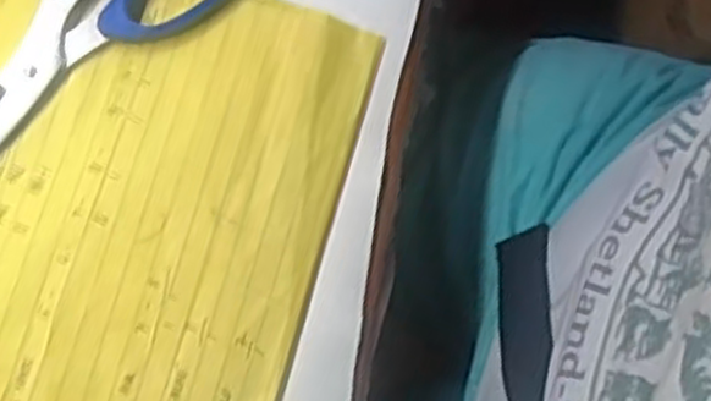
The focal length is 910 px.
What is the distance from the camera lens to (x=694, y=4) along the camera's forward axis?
69.1 centimetres

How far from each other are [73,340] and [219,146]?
0.10 meters

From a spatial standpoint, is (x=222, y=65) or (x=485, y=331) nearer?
(x=222, y=65)

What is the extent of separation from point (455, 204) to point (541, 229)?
5.0 cm

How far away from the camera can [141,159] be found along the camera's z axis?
0.35 meters

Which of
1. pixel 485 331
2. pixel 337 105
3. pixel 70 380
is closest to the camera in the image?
pixel 70 380

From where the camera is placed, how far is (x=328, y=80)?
0.37 metres

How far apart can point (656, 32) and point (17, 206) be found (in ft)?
1.81

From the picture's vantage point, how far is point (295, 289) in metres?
0.36

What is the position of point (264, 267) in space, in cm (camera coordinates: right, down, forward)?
(-3.6, 2.6, 35.9)

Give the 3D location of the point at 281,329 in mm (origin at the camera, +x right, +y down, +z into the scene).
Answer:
(-29, 51, 357)

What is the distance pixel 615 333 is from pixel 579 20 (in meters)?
0.51

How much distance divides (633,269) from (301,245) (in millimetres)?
128

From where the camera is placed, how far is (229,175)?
1.179 feet

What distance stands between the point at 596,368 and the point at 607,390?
10 mm

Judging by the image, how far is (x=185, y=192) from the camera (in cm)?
35.5

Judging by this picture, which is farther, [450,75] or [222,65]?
[450,75]

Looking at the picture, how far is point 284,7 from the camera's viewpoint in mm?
378

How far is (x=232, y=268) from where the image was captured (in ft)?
1.17

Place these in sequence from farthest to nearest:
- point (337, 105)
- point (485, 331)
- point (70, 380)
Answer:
point (485, 331) → point (337, 105) → point (70, 380)

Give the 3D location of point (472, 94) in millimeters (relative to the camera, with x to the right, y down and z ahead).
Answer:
(63, -59, 516)

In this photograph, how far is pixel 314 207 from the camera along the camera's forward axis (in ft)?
1.21

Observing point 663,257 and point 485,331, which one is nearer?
point 663,257
